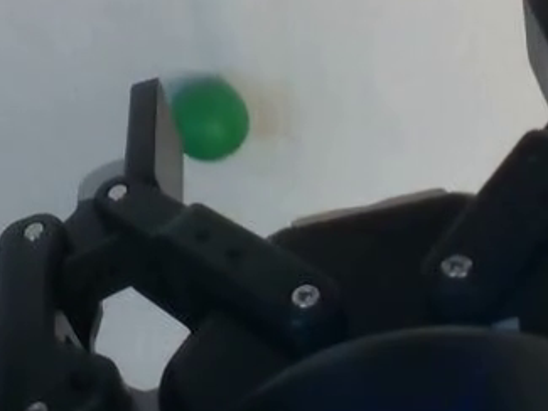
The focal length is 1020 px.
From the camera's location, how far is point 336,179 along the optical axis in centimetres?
59.0

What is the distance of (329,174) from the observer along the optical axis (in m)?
0.587

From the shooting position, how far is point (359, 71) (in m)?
0.539

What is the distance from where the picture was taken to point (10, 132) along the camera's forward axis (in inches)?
22.48

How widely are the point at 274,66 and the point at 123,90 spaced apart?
8.3cm

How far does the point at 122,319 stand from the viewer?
2.224 feet

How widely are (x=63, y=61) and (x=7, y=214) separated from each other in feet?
0.405

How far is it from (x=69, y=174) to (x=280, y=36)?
155mm

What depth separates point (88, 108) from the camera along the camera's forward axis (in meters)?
0.559

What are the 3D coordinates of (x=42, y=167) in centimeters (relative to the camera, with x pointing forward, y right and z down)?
(58.8, -13.4, -2.2)

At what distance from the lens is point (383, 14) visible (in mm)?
515

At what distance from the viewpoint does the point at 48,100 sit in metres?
0.555

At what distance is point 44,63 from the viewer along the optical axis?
1.767 ft

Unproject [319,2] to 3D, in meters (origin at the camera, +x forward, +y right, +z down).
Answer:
(0.511, 0.023, -0.101)

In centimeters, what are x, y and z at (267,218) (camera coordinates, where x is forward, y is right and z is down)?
(61.2, -0.4, 0.8)

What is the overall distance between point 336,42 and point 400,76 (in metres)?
0.040
